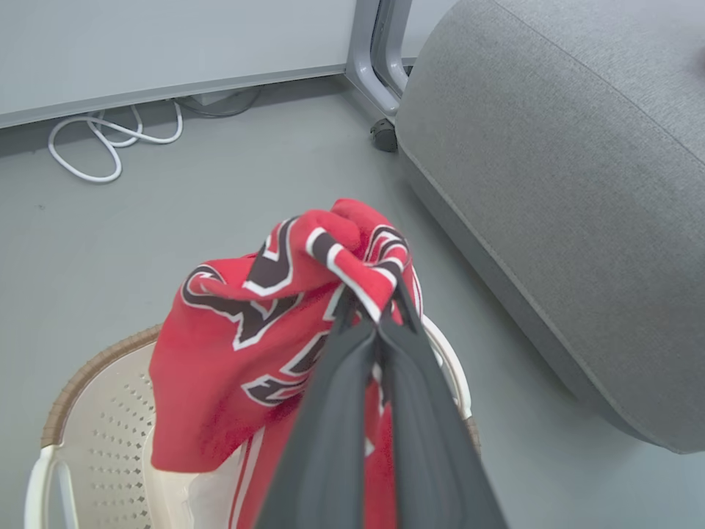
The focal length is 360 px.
(1) I want the one farther from the camera, the point at x=447, y=198 or the point at x=116, y=389.
Solution: the point at x=447, y=198
(2) Could you estimate how far the point at x=238, y=234 is from the camera? Roughly is fine.
Solution: 0.54 m
(3) Quick one: depth of the point at x=687, y=54? Roughly is fine.
Solution: 0.30 m
(4) Depth reading at the point at x=444, y=225? Roughly is fine.
Solution: 0.53 m
(5) What is the distance between the camera and the point at x=432, y=170? Roughly is fine.
Solution: 0.49 m
(6) Quick one: depth of the point at x=352, y=160? Roughly is fine.
Solution: 0.67 m
